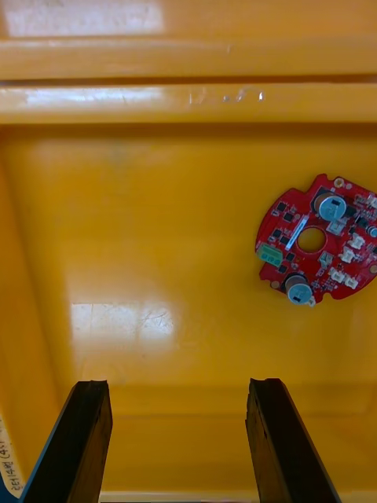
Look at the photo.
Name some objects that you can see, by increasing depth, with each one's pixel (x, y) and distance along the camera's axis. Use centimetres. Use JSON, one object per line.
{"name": "yellow plastic bin", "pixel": [146, 146], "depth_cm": 20.0}
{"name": "red circuit board", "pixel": [346, 263], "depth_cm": 22.0}

